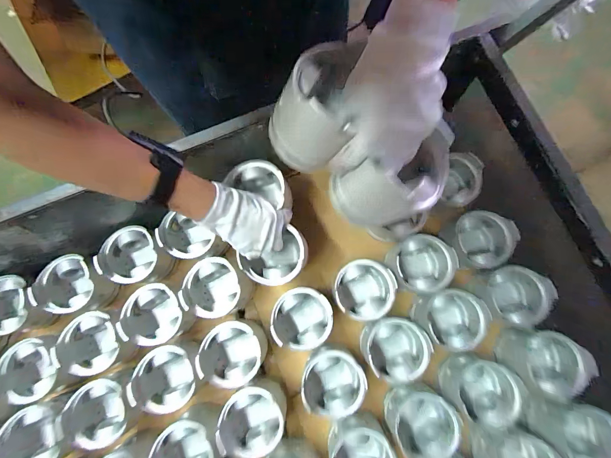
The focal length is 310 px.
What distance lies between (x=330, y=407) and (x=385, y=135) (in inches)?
17.91

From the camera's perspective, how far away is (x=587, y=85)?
5.018 ft

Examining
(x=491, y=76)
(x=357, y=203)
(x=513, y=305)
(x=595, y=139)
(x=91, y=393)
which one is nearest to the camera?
(x=357, y=203)

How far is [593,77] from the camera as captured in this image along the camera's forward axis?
1.519 metres

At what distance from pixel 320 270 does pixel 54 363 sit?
1.614ft

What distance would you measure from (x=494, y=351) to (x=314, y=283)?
372mm

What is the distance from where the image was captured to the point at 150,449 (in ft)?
1.635

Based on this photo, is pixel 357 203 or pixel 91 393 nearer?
pixel 357 203

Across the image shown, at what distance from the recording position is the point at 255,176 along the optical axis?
21.38 inches

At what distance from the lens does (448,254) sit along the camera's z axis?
553mm

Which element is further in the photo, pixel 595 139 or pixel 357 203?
pixel 595 139

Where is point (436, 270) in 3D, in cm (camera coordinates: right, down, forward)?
(25.4, 8.0, 60.2)

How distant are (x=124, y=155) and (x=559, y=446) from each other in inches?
29.43

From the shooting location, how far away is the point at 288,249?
56.0cm

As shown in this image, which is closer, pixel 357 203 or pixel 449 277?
pixel 357 203

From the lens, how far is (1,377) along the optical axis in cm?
53.4

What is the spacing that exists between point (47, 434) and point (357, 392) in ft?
1.866

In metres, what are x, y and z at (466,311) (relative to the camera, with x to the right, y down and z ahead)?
(0.301, 0.155, 0.582)

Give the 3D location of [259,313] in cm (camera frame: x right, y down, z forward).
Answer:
(-9.3, 17.2, 63.1)

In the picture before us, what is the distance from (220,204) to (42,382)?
0.484 meters

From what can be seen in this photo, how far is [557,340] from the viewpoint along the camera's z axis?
52.5cm

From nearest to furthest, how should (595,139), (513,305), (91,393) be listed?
(91,393), (513,305), (595,139)

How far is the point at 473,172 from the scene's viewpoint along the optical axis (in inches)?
23.20
